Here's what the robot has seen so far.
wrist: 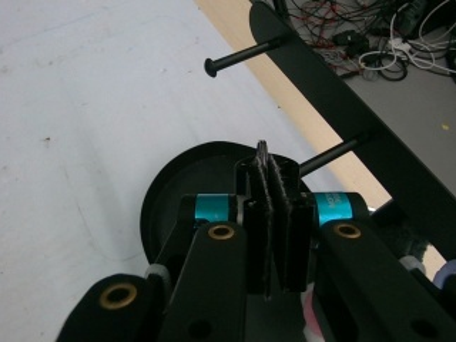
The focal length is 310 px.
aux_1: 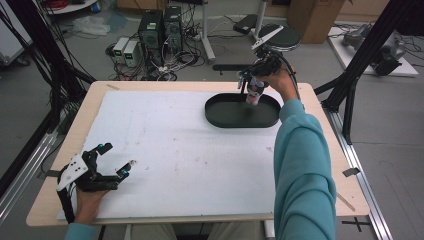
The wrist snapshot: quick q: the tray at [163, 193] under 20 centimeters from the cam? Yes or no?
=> No.
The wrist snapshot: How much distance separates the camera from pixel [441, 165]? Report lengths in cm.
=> 110.8 centimeters.
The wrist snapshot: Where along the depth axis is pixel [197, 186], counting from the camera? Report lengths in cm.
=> 31.9 centimeters.
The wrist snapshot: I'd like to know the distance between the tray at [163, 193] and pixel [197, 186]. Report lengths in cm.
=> 3.5 centimeters.
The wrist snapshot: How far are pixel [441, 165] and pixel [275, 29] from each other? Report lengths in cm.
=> 121.5 centimeters.
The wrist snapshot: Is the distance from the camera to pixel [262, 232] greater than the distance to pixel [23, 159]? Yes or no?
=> No.
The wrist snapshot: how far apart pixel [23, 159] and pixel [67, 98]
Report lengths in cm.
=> 8.6 centimeters.
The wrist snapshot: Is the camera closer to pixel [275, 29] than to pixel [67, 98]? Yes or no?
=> Yes.
